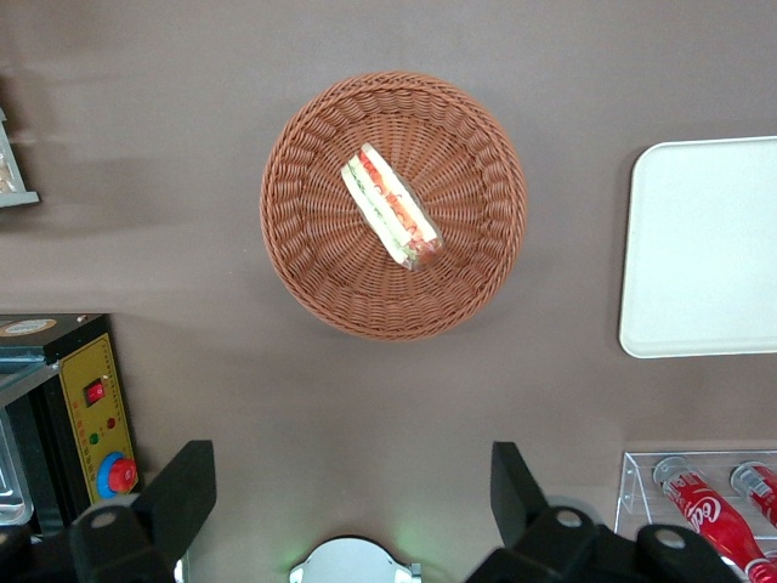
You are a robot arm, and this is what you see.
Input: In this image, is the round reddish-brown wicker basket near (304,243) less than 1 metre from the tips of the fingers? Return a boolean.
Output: True
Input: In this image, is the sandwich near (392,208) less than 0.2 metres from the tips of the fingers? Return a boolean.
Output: False
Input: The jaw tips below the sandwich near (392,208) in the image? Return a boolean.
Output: True
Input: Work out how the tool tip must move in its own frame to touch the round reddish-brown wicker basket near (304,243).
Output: 0.091 metres left, 0.049 metres up and 0.420 metres forward
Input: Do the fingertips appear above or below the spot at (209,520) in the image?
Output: Above
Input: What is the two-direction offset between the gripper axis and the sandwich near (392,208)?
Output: 0.015 metres right and 0.089 metres up
